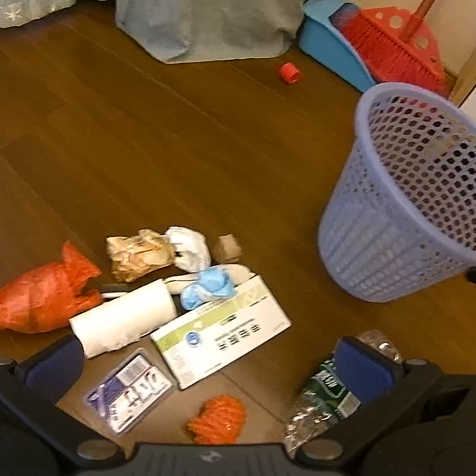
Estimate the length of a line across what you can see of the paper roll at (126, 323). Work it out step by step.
Real size ≈ 5.0 cm
Edges: (115, 298), (134, 340)
Apparent size = √((134 - 115)² + (340 - 298)²) = 46 px
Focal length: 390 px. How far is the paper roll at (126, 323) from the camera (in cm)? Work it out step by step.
Depth = focal length × real size / apparent size = 390 × 5.0 / 46 = 42.4 cm
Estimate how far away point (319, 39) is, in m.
0.674
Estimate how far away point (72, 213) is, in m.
0.479
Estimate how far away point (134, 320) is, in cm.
39.8
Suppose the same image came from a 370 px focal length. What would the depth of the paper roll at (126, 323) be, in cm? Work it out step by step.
Depth = focal length × real size / apparent size = 370 × 5.0 / 46 = 40.2 cm
